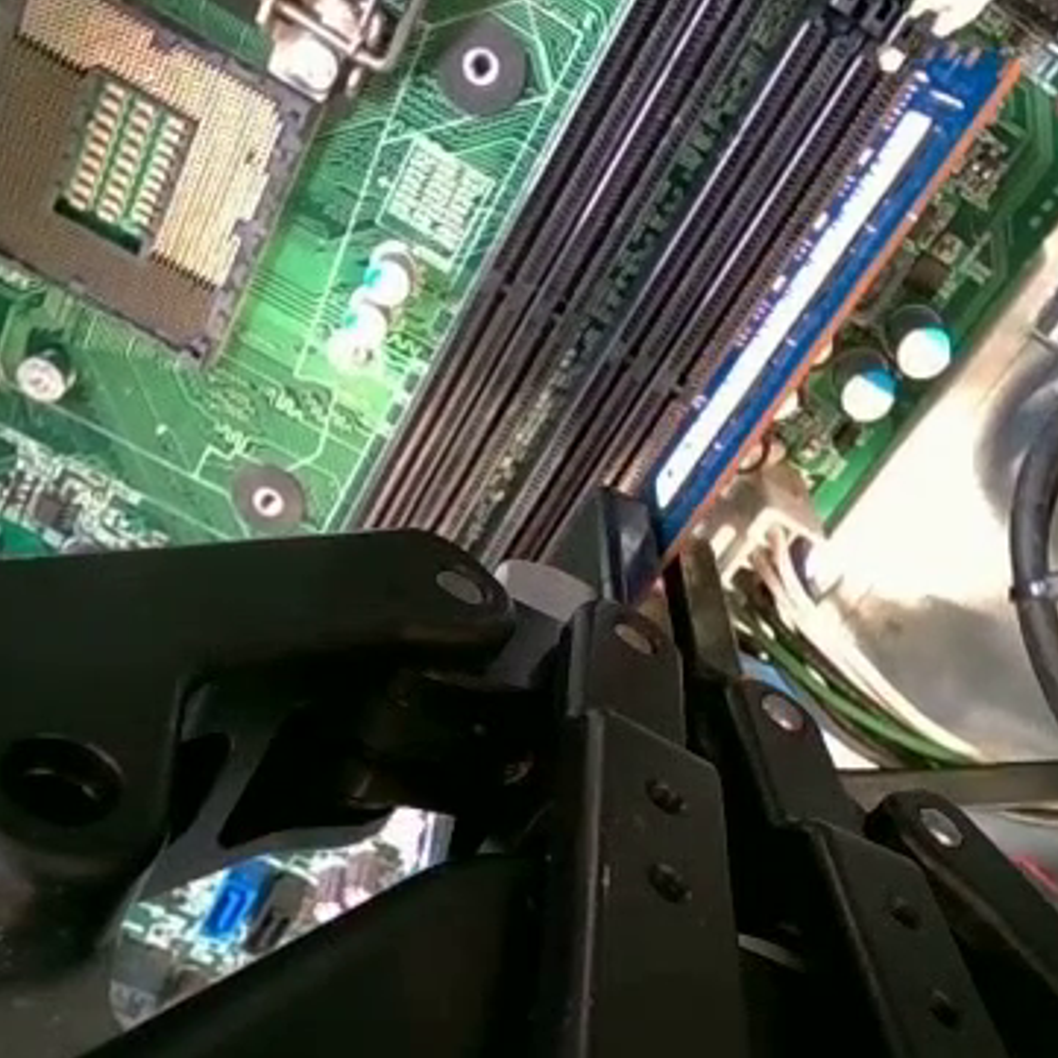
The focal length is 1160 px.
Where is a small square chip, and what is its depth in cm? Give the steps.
Location: (124, 165)
Opposite edges: (47, 278), (179, 30)
Apparent span = sqrt((179 - 47)^2 + (278 - 30)^2) = 281 px
Real span ≈ 4.1 cm
Depth = focal length * real span / apparent span = 1160 * 4.1 / 281 = 16.9 cm
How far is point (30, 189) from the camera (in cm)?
16.5
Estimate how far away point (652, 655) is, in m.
0.121
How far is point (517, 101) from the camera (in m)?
0.159
